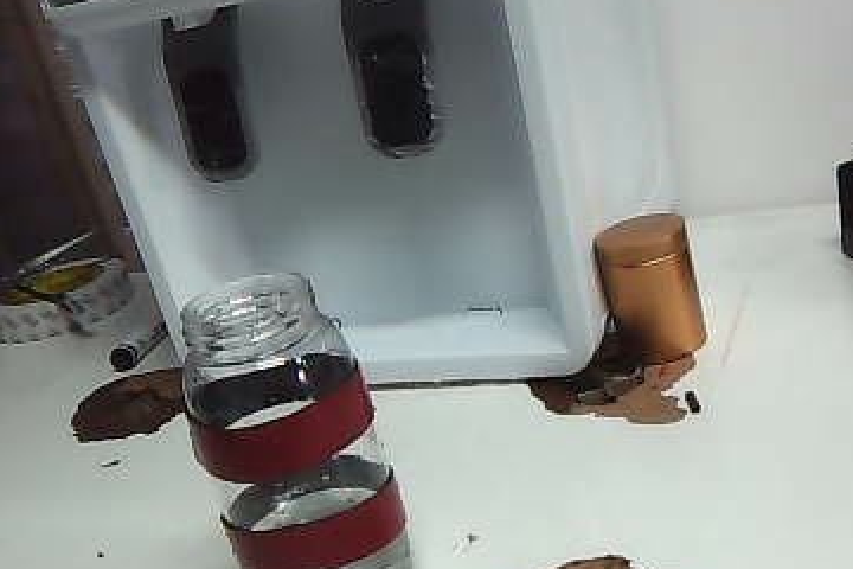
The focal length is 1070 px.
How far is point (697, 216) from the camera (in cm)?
73.4
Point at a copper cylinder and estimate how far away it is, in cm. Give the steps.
Pixel: (638, 252)
Opposite edges: (636, 219), (665, 361)
Span in pixels = sqrt((665 - 636)**2 + (361 - 219)**2) = 145 px
True span ~ 7.4 cm
Distance from the camera = focal length * true span / span in pixels = 1070 * 7.4 / 145 = 54.6 cm
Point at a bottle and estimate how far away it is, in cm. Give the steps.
Pixel: (276, 394)
Opposite edges: (223, 484), (373, 430)
Span in pixels = sqrt((373 - 223)**2 + (484 - 430)**2) = 159 px
True span ~ 5.5 cm
Distance from the camera = focal length * true span / span in pixels = 1070 * 5.5 / 159 = 37.0 cm
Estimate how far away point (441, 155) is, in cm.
55.6
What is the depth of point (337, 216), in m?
0.604
